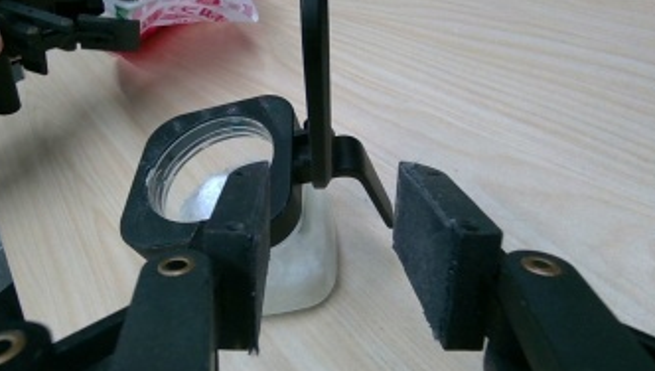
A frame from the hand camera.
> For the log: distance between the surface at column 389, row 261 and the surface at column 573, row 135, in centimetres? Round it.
About 12 cm apart.
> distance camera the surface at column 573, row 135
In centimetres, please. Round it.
The camera is 24 cm from the surface at column 573, row 135.
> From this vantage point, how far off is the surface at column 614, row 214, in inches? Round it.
The surface at column 614, row 214 sits about 8 in away.
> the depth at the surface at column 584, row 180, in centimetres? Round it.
Depth: 22 cm.
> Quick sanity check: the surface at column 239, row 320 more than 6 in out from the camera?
No
